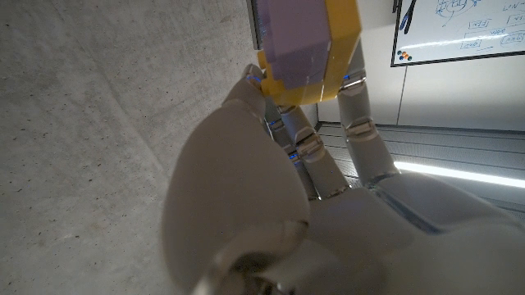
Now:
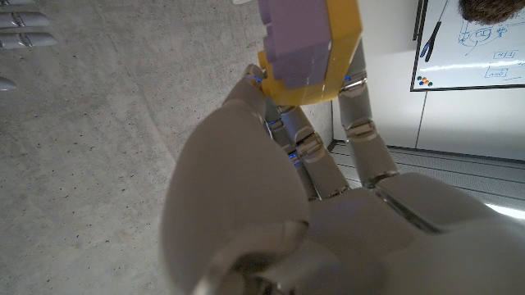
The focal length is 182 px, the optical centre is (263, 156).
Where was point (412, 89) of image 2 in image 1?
[392, 64]
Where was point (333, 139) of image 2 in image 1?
[318, 121]
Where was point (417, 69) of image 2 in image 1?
[397, 43]
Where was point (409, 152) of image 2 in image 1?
[391, 128]
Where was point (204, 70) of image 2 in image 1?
[174, 46]
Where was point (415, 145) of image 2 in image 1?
[396, 122]
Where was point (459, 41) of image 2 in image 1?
[437, 12]
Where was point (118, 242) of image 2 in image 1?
[90, 236]
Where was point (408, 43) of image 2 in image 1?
[388, 15]
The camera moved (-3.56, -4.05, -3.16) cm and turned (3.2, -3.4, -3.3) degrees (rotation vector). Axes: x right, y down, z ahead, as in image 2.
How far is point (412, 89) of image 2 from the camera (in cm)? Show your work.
In image 1: (392, 64)
Lens distortion: small, but non-square pixels can throw off triangulation
Depth by eye: about 155.1 cm
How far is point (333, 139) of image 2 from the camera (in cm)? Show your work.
In image 1: (318, 121)
Lens distortion: small
Corrected for the turn = (318, 121) rotated by (-3.2, 3.4, 3.3) degrees = (331, 134)
Disparity in y = 134 - 139 = -5 px, too small to triangulate
Depth by eye: about 254.0 cm
